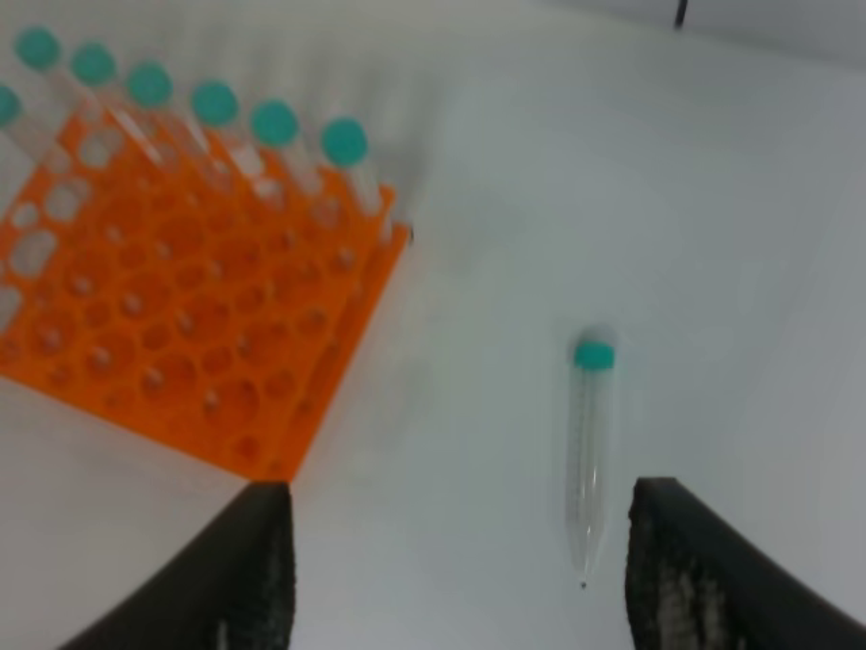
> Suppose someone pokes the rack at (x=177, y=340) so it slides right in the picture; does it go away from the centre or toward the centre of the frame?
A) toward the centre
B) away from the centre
A) toward the centre
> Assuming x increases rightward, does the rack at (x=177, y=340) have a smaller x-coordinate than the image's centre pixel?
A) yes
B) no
A) yes
